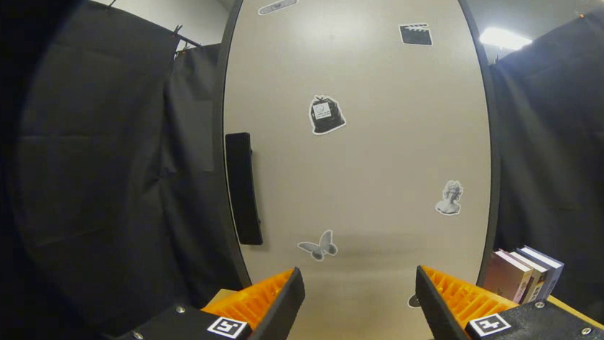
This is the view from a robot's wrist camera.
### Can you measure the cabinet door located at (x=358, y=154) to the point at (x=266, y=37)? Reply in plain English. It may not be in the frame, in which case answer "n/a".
0.217 metres or so.

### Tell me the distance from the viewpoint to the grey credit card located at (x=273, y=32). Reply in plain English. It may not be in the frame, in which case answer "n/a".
n/a

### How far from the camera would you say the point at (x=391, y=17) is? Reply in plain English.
It's 0.235 metres away.

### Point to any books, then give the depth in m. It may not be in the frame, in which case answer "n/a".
(x=524, y=273), 0.269 metres

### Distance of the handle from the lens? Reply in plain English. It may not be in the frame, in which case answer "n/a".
The depth is 0.272 metres.

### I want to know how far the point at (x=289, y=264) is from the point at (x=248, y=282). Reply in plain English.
My estimate is 0.081 metres.

